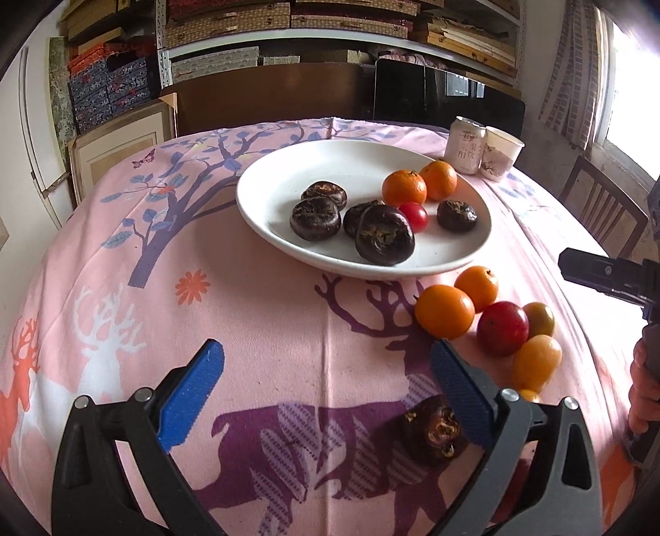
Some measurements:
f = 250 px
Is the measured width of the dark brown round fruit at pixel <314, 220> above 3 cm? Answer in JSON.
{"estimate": true}

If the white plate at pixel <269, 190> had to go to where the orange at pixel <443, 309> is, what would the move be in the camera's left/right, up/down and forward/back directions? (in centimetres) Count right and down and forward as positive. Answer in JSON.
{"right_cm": 13.3, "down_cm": 10.9, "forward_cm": -10.9}

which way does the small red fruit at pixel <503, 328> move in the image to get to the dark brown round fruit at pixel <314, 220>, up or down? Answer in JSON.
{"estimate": "up"}

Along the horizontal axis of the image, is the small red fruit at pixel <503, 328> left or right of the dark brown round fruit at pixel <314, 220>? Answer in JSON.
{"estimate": "right"}

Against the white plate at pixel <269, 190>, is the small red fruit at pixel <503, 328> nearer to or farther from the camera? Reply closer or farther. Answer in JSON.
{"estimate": "closer"}

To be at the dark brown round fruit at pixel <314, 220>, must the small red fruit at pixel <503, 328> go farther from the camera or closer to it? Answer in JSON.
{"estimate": "farther"}

